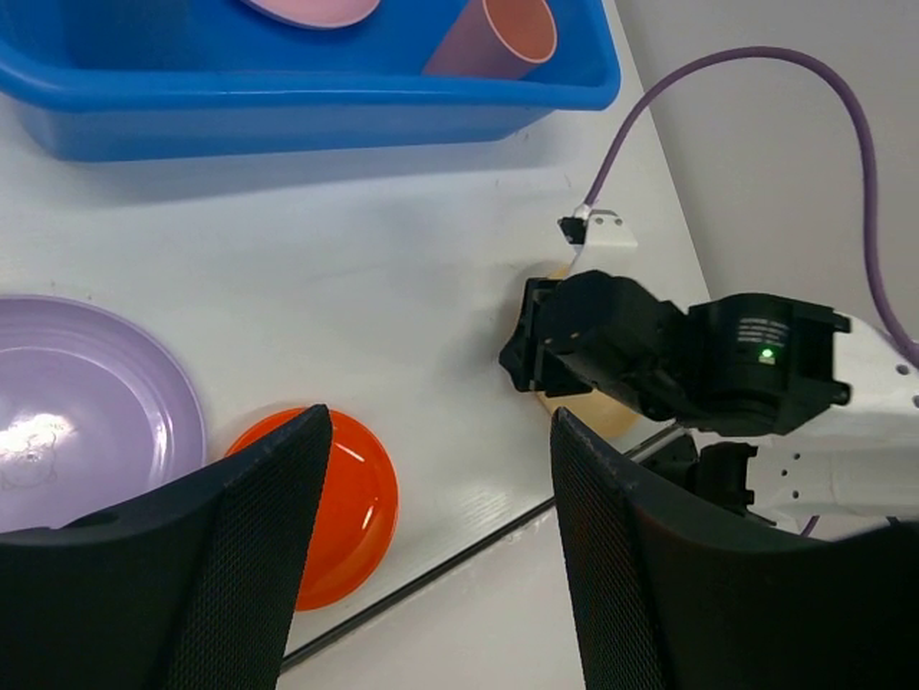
the orange plate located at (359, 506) horizontal side vs hand: left
finger-to-cup located at (498, 39) gap (cm): 43.4
the orange plate approach depth from fingertips (cm): 11.1
